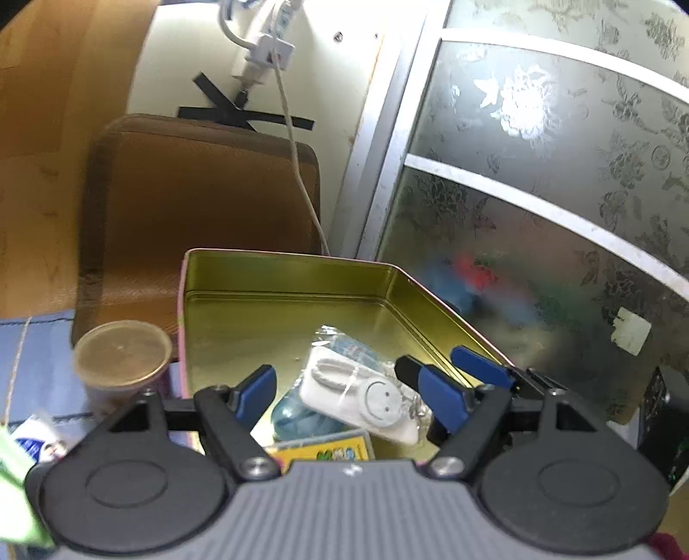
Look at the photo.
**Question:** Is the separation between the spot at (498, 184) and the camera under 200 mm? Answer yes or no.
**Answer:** No

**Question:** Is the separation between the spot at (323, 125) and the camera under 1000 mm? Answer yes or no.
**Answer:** Yes

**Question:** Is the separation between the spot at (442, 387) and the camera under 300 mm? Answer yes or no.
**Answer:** Yes

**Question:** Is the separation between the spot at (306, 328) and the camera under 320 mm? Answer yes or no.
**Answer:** No

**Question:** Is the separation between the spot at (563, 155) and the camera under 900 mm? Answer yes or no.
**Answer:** Yes

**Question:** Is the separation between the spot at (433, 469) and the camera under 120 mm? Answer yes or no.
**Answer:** Yes

